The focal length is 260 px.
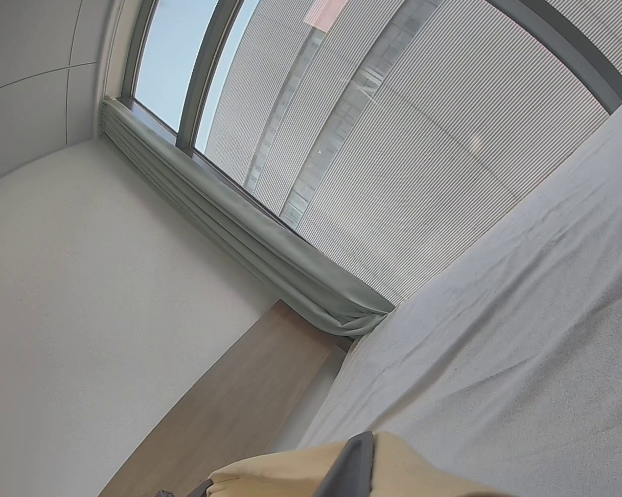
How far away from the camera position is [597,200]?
0.318 meters

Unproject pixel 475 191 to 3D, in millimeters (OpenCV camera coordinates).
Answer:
(634, -251, 921)

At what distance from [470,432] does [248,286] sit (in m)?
1.361

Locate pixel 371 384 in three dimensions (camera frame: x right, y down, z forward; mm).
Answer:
(171, 409, 715)

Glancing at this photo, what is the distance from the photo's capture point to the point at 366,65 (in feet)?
3.219

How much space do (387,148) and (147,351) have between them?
133.1 cm

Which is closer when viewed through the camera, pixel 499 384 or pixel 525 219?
pixel 499 384

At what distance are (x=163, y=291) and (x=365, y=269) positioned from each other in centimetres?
103.5

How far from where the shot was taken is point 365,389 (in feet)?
2.369

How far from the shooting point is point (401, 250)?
119.2 centimetres

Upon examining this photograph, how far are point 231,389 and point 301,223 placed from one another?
879mm

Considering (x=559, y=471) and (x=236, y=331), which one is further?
(x=236, y=331)

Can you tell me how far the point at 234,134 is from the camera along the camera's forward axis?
1477 millimetres

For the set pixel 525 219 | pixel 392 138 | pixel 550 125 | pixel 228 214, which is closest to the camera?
pixel 525 219

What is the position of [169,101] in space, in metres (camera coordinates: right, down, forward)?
(-0.986, -1.004, 1.682)

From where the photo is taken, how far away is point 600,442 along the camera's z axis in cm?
9.6

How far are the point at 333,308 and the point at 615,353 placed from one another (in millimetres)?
1195

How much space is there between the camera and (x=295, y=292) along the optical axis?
1.345 meters

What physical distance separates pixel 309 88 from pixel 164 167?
98.1 centimetres

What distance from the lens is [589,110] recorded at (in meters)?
0.568

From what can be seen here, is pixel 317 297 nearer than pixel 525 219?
No

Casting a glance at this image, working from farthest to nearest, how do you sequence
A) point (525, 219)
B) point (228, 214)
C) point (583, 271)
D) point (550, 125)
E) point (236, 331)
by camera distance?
point (228, 214) > point (236, 331) > point (550, 125) > point (525, 219) > point (583, 271)

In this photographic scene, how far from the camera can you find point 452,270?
85.1cm
